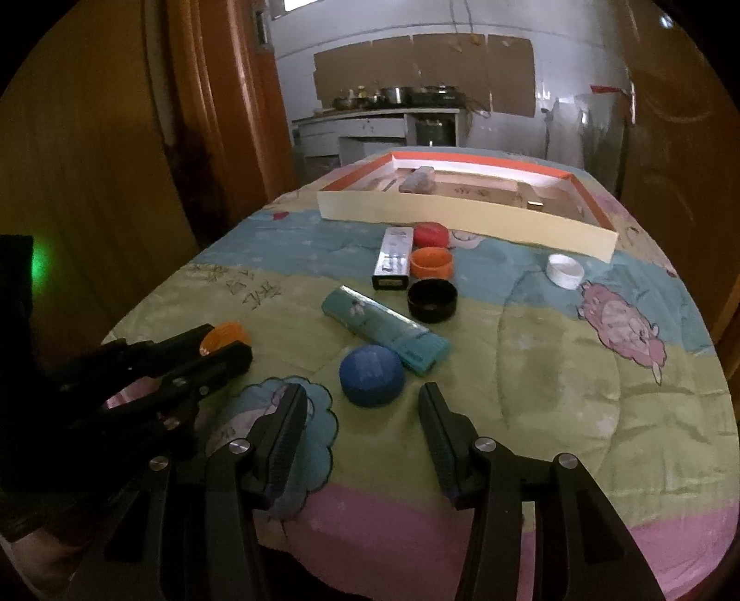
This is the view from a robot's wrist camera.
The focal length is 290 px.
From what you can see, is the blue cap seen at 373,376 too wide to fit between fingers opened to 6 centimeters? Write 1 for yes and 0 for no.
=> 0
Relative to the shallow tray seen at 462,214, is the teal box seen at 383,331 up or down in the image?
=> down
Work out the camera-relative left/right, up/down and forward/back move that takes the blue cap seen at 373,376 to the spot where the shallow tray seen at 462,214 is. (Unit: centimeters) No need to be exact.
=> right by 8; up by 12; forward by 10
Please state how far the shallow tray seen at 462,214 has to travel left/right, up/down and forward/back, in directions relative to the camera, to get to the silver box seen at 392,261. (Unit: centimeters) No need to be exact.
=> left by 7; down by 5; back by 3
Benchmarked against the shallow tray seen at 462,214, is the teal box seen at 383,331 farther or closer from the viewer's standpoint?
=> closer
